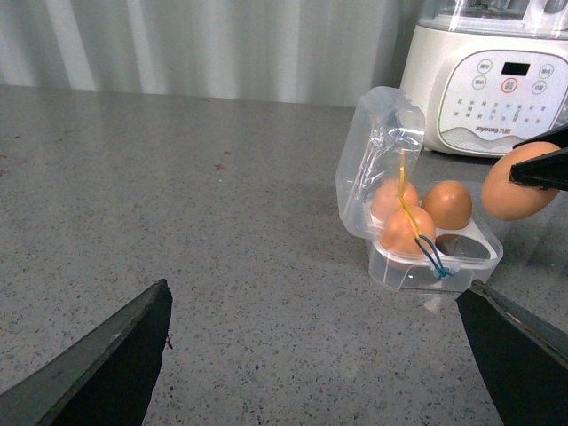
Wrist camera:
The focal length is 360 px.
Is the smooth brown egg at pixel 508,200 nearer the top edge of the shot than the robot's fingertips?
Yes.
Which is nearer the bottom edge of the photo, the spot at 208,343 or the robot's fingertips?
The spot at 208,343.
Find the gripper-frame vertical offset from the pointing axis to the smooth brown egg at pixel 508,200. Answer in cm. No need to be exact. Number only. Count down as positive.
4
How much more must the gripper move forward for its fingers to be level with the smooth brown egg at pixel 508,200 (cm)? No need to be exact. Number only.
14
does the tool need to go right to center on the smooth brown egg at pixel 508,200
Yes.
